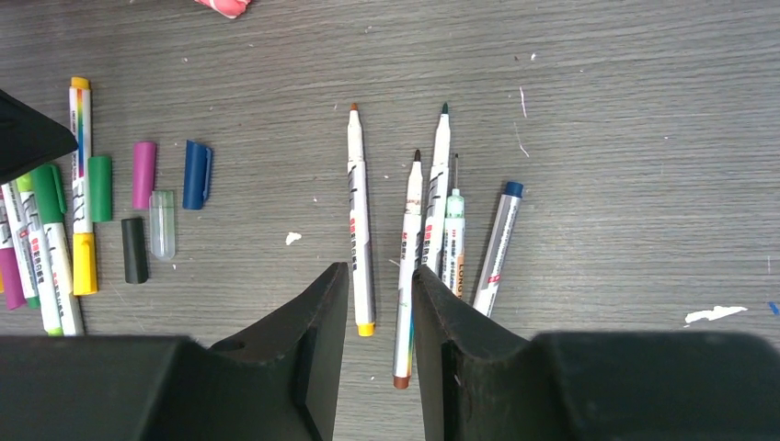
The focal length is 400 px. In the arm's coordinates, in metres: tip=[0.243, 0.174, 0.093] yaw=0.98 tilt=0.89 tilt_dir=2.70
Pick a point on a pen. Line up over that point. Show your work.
Pen: pixel (413, 215)
Spot straight below the gripper: (404, 256)
Error right in the image ≈ 0.006 m
Error up in the image ≈ 0.023 m
Image right, in the arm's axes = (cos(yaw), sin(yaw)) = (cos(0.98), sin(0.98)) = (0.557, 0.830)
Image up, in the arm's axes = (-sin(yaw), cos(yaw)) = (-0.830, 0.557)
Move = error right × image right + error up × image up = 0.006 × (0.557, 0.830) + 0.023 × (-0.830, 0.557) = (-0.016, 0.018) m
New position = tip + move = (0.243, 0.174) + (-0.016, 0.018) = (0.227, 0.192) m
Length of the move = √((-0.016)² + 0.018²) = 0.024 m
Already lined up (within 0.02 m)? 0.024 ≥ 0.02, so no
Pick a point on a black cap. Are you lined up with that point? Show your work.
Black cap: pixel (133, 241)
Spot straight below the gripper: (404, 256)
Error right in the image ≈ -0.170 m
Error up in the image ≈ 0.009 m
Image right, in the arm's axes = (cos(yaw), sin(yaw)) = (cos(0.98), sin(0.98)) = (0.557, 0.830)
Image up, in the arm's axes = (-sin(yaw), cos(yaw)) = (-0.830, 0.557)
Move = error right × image right + error up × image up = -0.170 × (0.557, 0.830) + 0.009 × (-0.830, 0.557) = (-0.102, -0.136) m
New position = tip + move = (0.243, 0.174) + (-0.102, -0.136) = (0.141, 0.038) m
Length of the move = √((-0.102)² + (-0.136)²) = 0.170 m
Lined up (within 0.02 m)? 0.170 ≥ 0.02, so no
